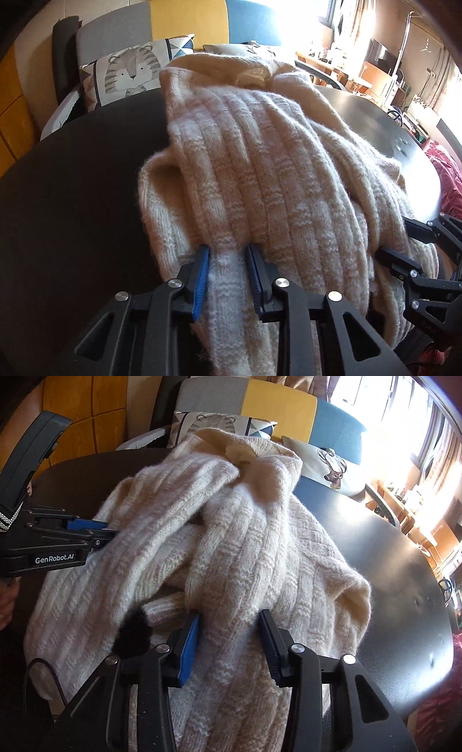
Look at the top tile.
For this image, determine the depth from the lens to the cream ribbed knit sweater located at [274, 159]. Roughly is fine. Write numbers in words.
Twelve centimetres
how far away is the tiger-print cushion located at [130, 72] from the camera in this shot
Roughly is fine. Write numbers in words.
Forty-eight centimetres
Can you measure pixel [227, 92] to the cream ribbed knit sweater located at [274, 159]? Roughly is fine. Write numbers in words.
Ten centimetres
